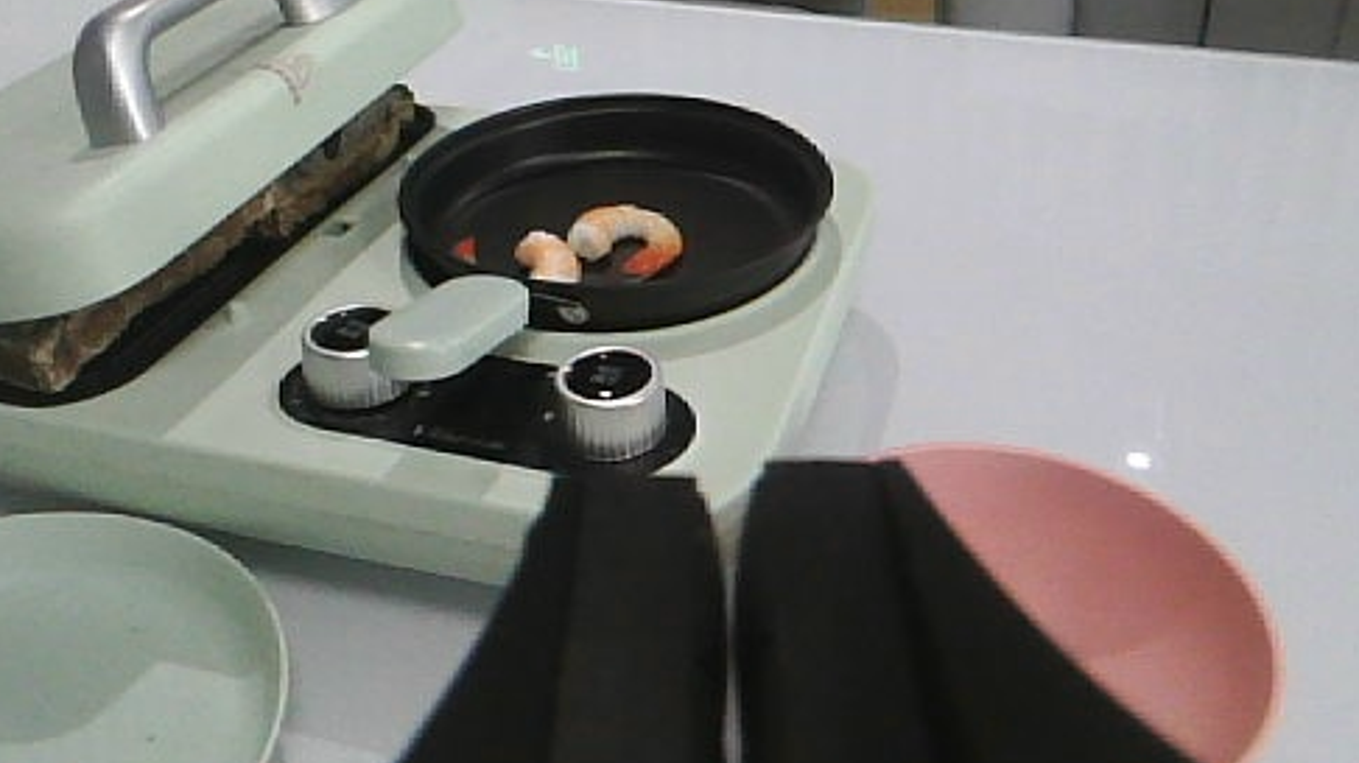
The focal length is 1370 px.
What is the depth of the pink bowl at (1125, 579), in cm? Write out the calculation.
Physical size ≈ 10.7 cm
Edges: (985, 444), (1266, 725)
Size in pixels = √((1266 - 985)² + (725 - 444)²) = 397 px
Depth = focal length × physical size / size in pixels = 1370 × 10.7 / 397 = 36.9 cm
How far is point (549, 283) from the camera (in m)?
0.452
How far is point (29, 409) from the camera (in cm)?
42.6
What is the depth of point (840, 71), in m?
0.822
